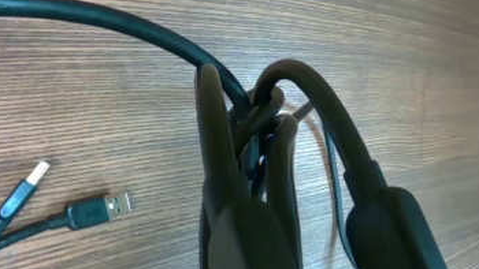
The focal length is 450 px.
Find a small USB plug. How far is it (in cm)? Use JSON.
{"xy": [92, 212], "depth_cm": 23.2}
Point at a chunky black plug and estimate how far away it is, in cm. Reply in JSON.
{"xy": [398, 261], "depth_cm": 8.2}
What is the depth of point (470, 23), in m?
0.505
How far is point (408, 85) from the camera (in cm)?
43.4
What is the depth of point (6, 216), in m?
0.211
